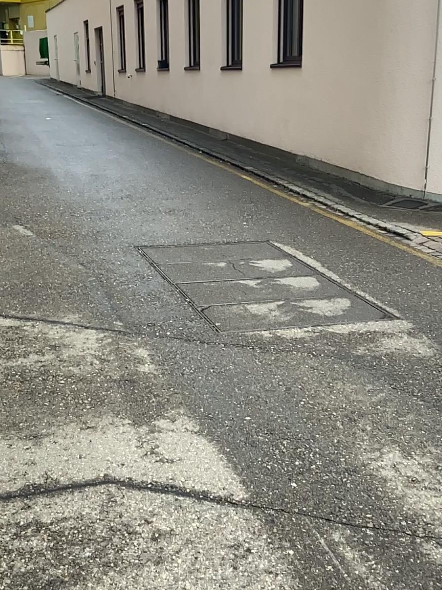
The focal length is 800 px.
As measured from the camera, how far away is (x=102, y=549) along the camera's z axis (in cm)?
255

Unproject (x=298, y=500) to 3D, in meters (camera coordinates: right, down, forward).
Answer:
(0.28, 0.74, 2.87)

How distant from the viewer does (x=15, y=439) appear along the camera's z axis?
10.6 ft

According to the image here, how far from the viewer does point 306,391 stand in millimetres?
3816

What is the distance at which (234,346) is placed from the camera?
4.37 metres

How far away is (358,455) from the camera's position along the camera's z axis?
10.5 ft

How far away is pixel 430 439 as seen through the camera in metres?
3.36

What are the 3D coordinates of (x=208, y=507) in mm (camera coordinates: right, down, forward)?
(-45, 746, 2803)

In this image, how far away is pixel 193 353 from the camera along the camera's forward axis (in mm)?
4234

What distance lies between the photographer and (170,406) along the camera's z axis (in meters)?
3.59

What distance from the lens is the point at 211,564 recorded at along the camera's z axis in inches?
98.1
